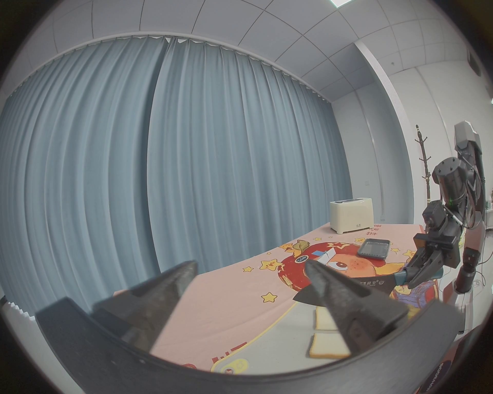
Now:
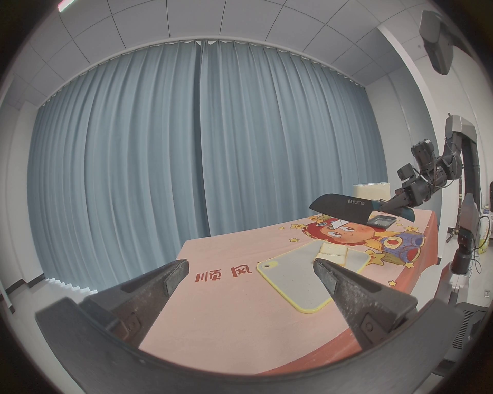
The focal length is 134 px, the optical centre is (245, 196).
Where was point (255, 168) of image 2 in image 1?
[214, 183]
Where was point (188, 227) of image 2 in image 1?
[133, 257]
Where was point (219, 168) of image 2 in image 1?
[169, 183]
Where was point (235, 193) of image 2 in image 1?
[189, 214]
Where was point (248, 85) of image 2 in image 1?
[212, 88]
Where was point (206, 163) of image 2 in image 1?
[152, 176]
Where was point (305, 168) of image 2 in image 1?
[272, 183]
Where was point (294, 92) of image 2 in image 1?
[262, 100]
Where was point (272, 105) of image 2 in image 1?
[237, 111]
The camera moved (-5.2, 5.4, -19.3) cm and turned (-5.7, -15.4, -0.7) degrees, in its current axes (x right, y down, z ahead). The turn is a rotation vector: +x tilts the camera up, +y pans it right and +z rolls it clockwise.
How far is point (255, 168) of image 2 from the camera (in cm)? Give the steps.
In image 1: (214, 183)
Lens distortion: small
With the camera's turn undone = (214, 183) rotated by (5.7, 15.4, 0.7) degrees = (251, 170)
Shift in x = 251 - 255 = -4 px, too small to triangulate
Estimated depth ≈ 118.4 cm
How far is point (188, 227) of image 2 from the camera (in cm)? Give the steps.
In image 1: (133, 257)
Lens distortion: too large to triangulate
Estimated depth ≈ 104.3 cm
